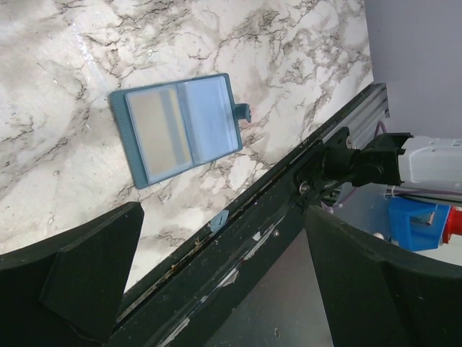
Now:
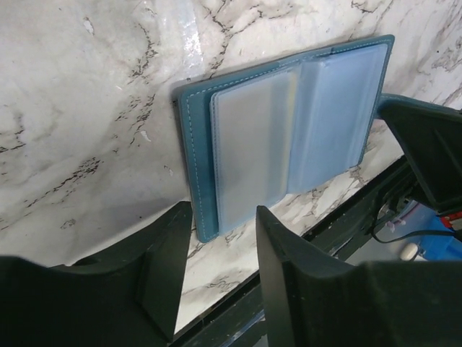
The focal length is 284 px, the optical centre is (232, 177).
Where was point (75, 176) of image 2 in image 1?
[57, 146]
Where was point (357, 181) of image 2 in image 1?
[261, 164]
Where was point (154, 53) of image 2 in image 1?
[85, 89]
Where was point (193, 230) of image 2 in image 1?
[132, 186]
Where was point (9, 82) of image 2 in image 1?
[27, 104]
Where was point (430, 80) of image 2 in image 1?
[286, 90]
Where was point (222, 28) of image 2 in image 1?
[116, 76]
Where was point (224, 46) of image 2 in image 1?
[119, 83]
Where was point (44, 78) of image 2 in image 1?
[40, 102]
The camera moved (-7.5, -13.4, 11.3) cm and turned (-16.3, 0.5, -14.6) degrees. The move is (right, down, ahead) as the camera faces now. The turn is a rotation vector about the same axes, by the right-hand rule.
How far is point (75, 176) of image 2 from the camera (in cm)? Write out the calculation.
Same point in image 1: (57, 146)
Lens distortion: small
Corrected for the turn = (57, 146) rotated by (16.3, -0.5, 14.6) degrees = (61, 9)
Shift in y = 9 - 176 = -167 px
Pixels from centre = 9 - 177 = -168 px
Depth = (focal length * move down - pixels from centre * move ahead) / shift = (284 * (-13.4) - (-168) * 11.3) / (-167) = (-3805.6 - (-1898.4)) / (-167) = -1907.2 / (-167) = 11.4 cm
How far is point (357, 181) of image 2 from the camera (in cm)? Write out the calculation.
Same point in image 1: (261, 164)
Lens distortion: small
Corrected for the turn = (261, 164) rotated by (16.3, -0.5, 14.6) degrees = (273, 89)
Shift in y = 89 - 181 = -92 px
Pixels from centre = 89 - 177 = -88 px
Depth = (focal length * move down - pixels from centre * move ahead) / shift = (284 * (-13.4) - (-88) * 11.3) / (-92) = (-3805.6 - (-994.4)) / (-92) = -2811.2 / (-92) = 30.6 cm
